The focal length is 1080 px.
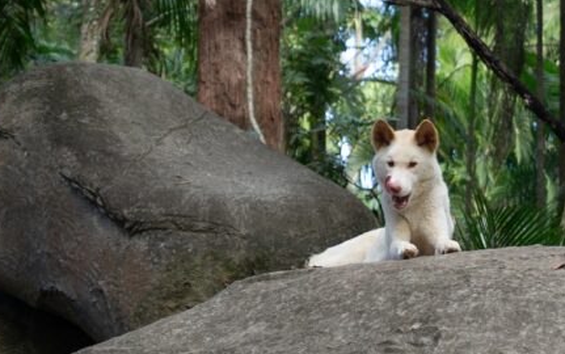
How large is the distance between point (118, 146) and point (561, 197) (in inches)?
397

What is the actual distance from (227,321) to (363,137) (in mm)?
10220

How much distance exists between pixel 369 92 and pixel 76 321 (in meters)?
26.3

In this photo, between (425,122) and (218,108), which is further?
(218,108)

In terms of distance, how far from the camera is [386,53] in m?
24.6

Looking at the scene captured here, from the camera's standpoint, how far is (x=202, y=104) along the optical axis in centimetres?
926

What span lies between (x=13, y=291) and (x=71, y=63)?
168 centimetres

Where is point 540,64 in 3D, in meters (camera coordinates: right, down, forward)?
(4.38, -1.90, 18.07)

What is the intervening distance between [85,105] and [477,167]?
20.8 metres

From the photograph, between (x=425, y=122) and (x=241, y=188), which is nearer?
(x=425, y=122)

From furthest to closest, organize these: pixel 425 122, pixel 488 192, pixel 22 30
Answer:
pixel 488 192
pixel 22 30
pixel 425 122

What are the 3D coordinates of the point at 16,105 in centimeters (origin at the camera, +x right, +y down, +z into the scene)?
(-188, -51, 780)

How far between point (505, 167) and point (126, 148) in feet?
62.3

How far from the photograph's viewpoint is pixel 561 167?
16989 millimetres

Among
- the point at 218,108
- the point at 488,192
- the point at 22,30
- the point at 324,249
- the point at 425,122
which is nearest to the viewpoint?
the point at 425,122

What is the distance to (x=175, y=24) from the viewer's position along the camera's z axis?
1275 centimetres

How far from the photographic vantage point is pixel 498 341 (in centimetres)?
421

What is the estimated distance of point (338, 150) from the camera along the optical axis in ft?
47.9

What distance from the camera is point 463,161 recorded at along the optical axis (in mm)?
21418

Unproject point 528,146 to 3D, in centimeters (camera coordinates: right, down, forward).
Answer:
(568, -71, 2461)

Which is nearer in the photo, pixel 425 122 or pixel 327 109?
pixel 425 122

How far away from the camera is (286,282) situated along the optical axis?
209 inches

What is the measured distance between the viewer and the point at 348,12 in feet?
43.1
